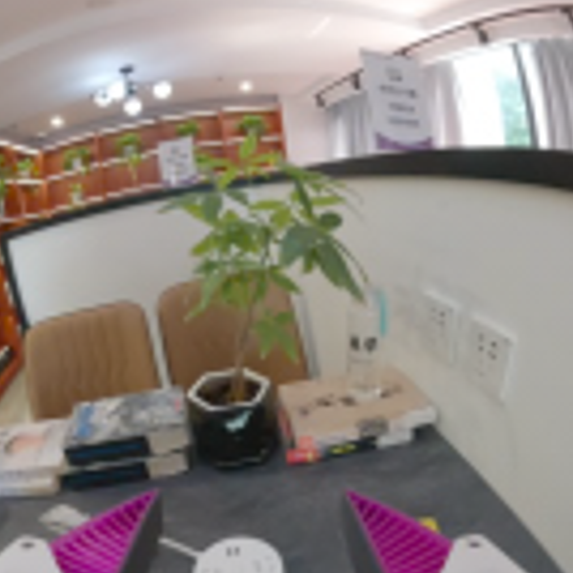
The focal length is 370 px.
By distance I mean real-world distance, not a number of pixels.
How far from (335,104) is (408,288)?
432.0 centimetres

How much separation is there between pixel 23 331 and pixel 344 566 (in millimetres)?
1649

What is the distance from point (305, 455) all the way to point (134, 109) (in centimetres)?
311.4

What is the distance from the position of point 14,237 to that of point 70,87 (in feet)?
6.624

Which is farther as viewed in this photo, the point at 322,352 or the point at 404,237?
the point at 322,352

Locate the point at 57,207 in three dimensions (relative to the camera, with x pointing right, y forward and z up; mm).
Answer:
(-2961, 4234, 1179)

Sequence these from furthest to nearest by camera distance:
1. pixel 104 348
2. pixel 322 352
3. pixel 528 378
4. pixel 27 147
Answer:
pixel 27 147, pixel 322 352, pixel 104 348, pixel 528 378

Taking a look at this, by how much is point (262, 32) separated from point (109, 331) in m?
2.455

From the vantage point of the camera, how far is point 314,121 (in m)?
4.732

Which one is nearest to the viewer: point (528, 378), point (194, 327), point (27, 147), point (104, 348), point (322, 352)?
point (528, 378)

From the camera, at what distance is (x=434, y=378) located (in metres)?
0.577

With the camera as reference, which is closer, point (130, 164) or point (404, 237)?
point (404, 237)

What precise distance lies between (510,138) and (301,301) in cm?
197.1

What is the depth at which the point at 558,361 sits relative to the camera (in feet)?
1.046

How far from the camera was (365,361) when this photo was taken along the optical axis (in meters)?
0.577

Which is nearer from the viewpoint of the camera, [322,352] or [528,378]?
[528,378]

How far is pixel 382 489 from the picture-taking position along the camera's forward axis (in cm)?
45.5

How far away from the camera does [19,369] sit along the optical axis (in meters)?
2.759

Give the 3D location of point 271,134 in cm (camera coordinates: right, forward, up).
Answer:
(-15.3, 477.7, 206.9)

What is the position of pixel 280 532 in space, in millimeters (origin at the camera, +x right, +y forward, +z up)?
(-1, 398, -306)

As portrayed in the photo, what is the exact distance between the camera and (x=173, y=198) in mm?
1468

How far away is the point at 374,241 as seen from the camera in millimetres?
723

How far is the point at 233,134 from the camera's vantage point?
15.244 ft
